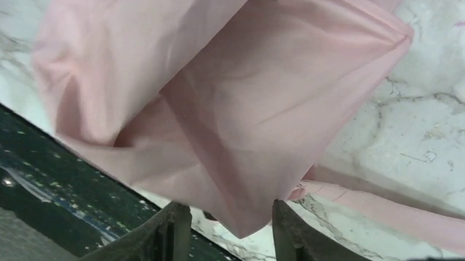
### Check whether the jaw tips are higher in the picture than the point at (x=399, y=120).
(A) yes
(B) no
(B)

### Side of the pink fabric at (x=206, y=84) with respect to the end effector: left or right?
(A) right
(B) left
(B)

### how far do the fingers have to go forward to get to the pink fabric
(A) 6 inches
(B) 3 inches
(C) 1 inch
(B)

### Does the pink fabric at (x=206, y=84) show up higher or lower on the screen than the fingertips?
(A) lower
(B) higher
(B)

